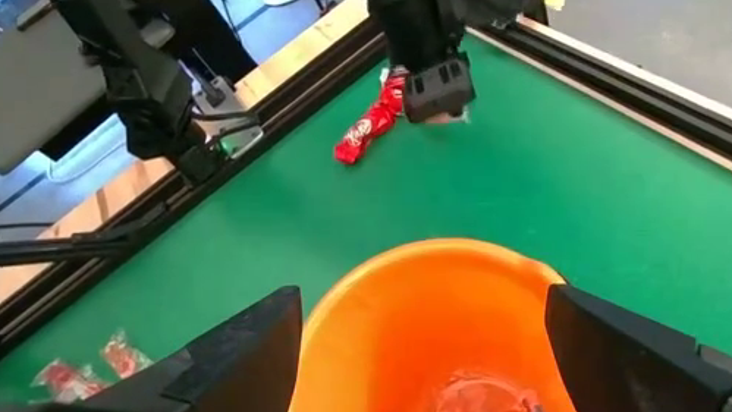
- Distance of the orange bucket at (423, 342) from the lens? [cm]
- 31.4 cm
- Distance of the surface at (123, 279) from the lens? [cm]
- 58.0 cm
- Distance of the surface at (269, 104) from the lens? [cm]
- 64.2 cm
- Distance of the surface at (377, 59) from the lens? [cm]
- 62.5 cm
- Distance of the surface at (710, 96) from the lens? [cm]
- 141.2 cm
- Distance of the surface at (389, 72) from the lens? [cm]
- 58.6 cm
